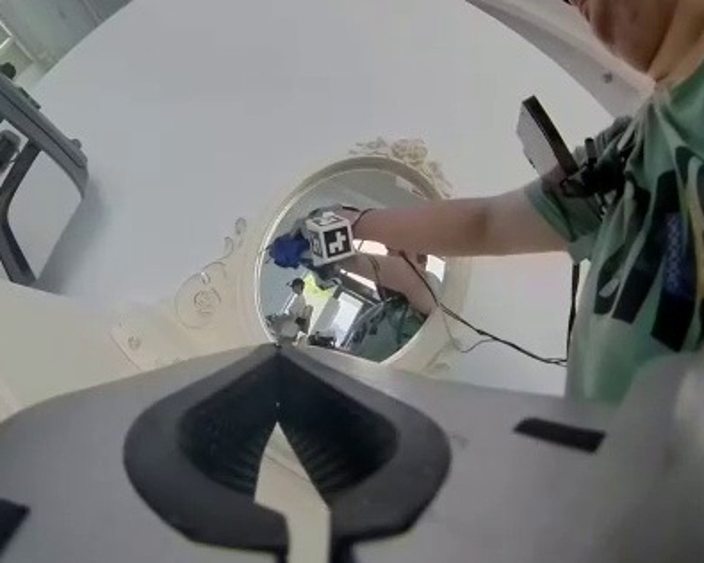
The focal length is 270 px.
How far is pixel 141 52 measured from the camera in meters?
0.761

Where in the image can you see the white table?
(25,337)

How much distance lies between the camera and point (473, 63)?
89.6 cm

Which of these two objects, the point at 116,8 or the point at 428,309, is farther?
the point at 116,8

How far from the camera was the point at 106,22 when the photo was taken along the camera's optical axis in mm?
797

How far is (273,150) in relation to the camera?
0.716 metres

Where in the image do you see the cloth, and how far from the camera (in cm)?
[284,248], 62.0 cm

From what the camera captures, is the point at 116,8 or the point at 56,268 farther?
the point at 116,8

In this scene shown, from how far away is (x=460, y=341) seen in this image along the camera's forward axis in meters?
0.659

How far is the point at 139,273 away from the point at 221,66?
0.891m

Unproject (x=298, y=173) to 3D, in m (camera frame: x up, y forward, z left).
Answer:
(0.291, 0.678, 0.137)

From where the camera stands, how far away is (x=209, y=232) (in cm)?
65.3

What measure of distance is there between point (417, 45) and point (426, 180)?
71.9 centimetres

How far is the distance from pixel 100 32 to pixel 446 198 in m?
2.371

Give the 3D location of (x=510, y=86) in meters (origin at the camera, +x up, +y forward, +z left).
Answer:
(0.728, 0.894, -0.702)

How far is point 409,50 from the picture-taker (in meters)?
0.868

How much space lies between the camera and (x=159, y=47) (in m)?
0.776

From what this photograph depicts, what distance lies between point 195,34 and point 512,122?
1.495 m

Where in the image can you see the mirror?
(360, 301)

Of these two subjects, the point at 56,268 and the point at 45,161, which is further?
the point at 56,268
